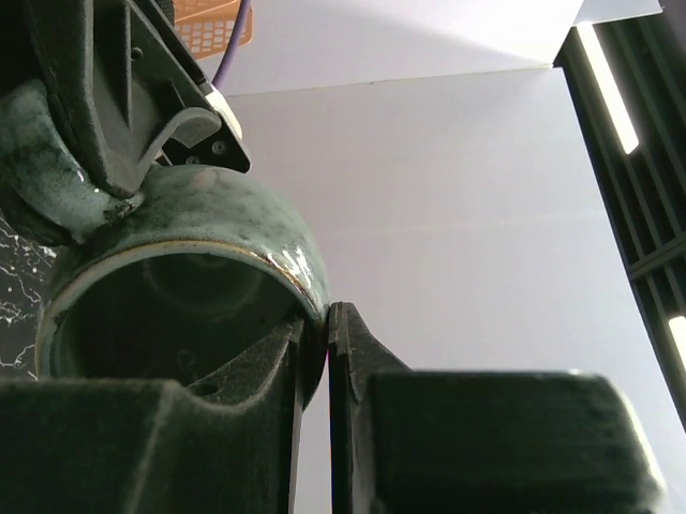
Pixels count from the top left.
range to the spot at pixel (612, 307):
79.6 cm
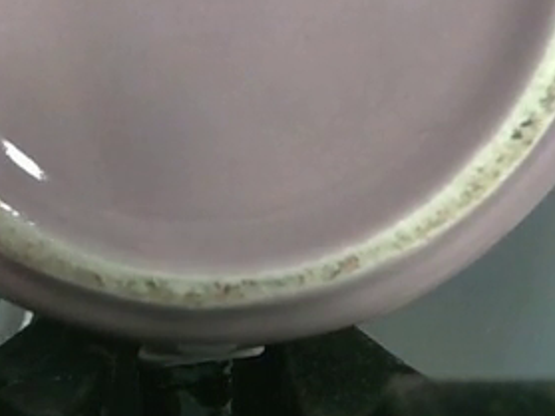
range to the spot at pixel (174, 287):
7.5 cm
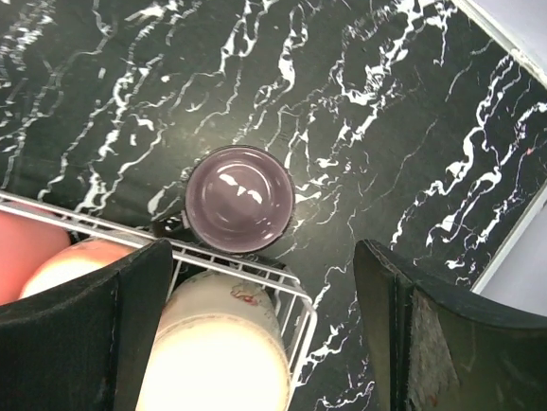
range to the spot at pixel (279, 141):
38.5 cm
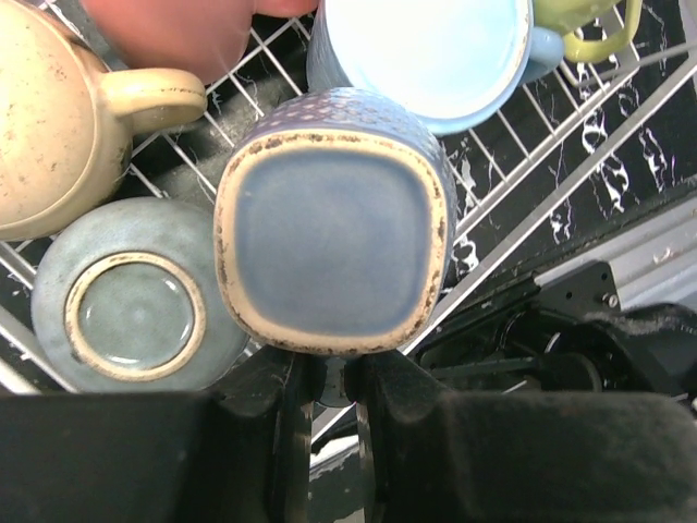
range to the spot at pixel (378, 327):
8.7 cm
